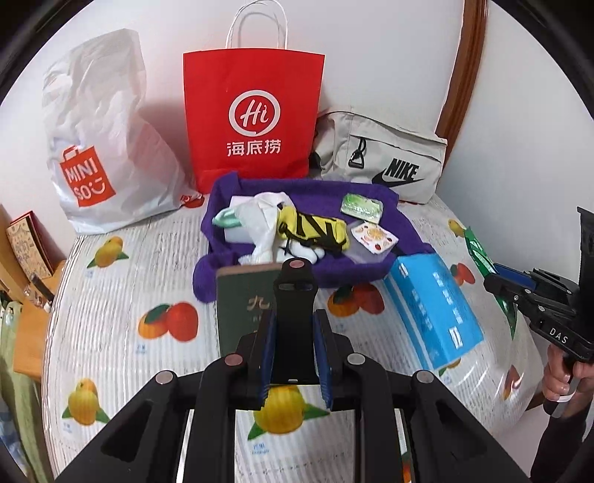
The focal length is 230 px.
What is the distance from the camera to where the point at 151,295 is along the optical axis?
0.847ft

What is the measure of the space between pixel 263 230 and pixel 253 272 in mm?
70

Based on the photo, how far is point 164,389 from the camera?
57mm

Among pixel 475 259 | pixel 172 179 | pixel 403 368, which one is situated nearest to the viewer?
pixel 475 259

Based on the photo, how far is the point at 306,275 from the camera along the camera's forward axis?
0.143m

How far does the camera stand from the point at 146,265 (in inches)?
11.26

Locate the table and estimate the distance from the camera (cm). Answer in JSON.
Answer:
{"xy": [111, 334], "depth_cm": 21.0}

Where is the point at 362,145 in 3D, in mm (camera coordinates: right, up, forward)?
(137, 223, 399)

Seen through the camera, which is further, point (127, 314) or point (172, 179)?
point (172, 179)

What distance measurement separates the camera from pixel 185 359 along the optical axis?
0.709ft

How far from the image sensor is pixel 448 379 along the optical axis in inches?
8.78

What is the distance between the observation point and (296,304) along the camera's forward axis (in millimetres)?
130

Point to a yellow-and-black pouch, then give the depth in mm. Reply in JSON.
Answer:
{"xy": [316, 230], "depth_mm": 328}

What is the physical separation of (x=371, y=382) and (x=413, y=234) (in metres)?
0.352

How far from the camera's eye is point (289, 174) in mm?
429

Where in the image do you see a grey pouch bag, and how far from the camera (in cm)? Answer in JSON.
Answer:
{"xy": [382, 156], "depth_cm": 40.3}

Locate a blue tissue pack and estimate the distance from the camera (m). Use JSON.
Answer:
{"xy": [434, 308], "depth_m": 0.232}

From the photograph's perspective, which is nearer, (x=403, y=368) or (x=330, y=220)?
(x=403, y=368)

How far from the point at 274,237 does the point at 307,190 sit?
0.566 ft

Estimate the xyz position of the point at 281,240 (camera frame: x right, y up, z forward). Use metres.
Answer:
(-0.016, 0.024, 0.299)

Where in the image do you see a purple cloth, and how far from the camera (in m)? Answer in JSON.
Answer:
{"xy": [401, 230], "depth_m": 0.372}

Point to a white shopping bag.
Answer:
(104,149)

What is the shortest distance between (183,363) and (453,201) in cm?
83.4
